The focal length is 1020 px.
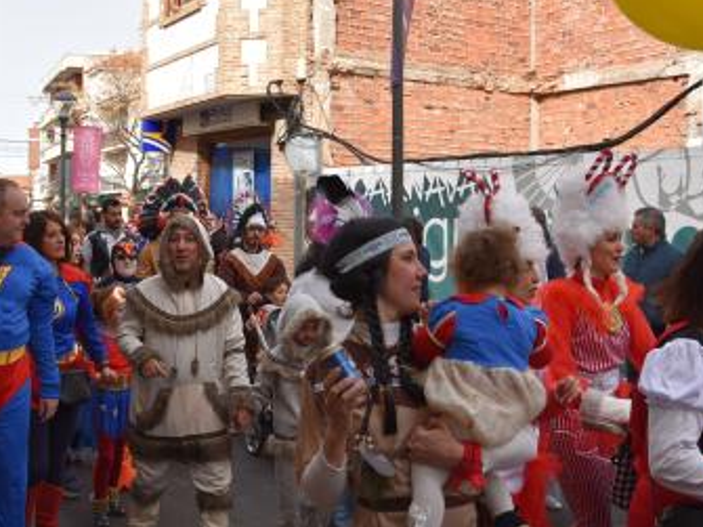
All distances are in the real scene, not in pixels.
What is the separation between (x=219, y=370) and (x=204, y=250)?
629 mm

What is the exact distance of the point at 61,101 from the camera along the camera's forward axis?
1824cm

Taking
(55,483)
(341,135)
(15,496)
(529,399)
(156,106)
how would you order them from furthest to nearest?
(156,106)
(341,135)
(55,483)
(15,496)
(529,399)

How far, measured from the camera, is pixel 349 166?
1541 cm

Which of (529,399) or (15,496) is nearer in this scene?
(529,399)

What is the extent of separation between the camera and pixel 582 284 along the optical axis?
4718 mm

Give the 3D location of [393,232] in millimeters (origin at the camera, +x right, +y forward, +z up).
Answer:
(119, 2951, 90)

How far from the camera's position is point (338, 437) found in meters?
2.73

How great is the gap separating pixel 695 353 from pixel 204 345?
290cm

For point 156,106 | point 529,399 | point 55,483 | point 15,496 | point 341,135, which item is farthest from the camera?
point 156,106

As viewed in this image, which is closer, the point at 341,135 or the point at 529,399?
the point at 529,399

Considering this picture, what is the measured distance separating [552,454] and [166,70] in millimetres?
15840

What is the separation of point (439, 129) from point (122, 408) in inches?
461

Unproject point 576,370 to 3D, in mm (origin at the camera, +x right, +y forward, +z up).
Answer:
(998, 4642, -477)

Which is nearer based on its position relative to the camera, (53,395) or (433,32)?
(53,395)

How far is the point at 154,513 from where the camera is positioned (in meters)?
5.45

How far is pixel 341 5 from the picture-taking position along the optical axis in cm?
1620

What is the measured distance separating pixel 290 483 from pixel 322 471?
2689mm

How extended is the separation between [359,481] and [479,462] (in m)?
0.33

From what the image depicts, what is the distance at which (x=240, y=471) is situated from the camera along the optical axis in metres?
7.66

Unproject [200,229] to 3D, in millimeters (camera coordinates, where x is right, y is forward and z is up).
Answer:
(-795, 5338, 176)

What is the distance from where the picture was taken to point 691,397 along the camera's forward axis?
9.42 ft

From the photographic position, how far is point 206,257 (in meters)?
5.32
